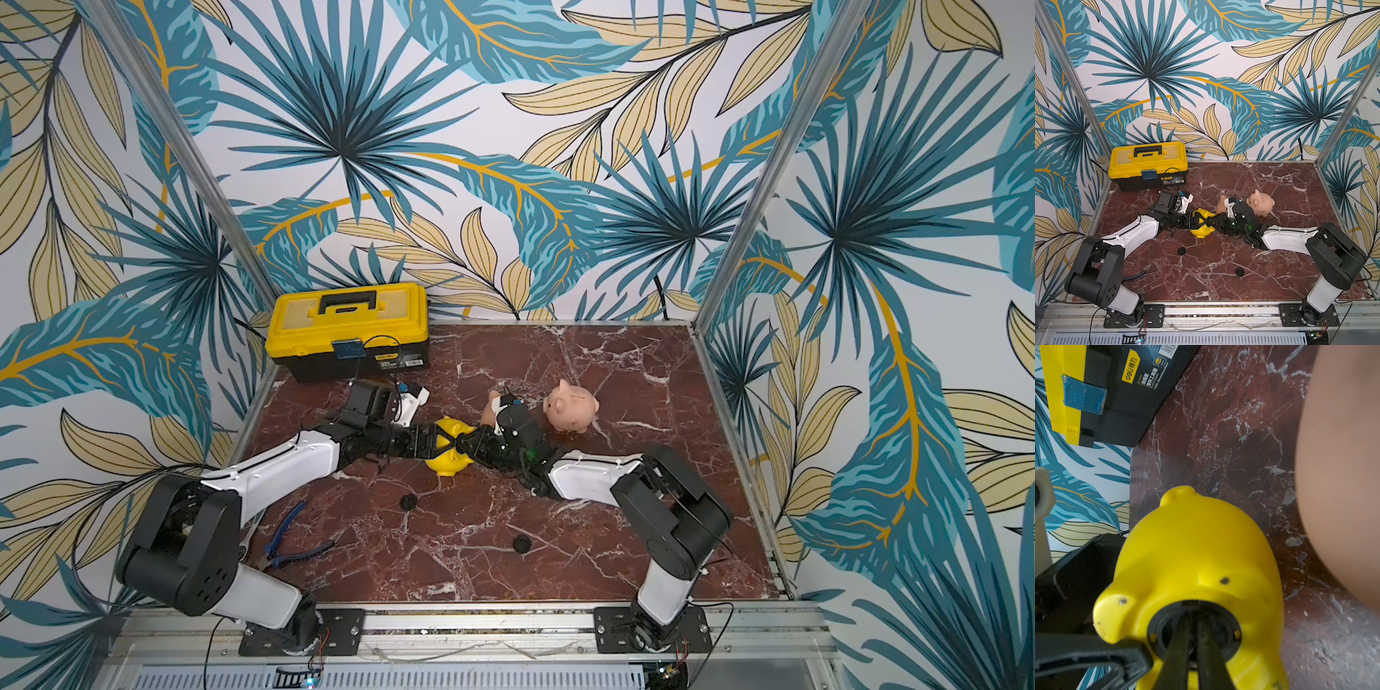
How far apart are the fingertips and the black plug @ 1228,620?
2 cm

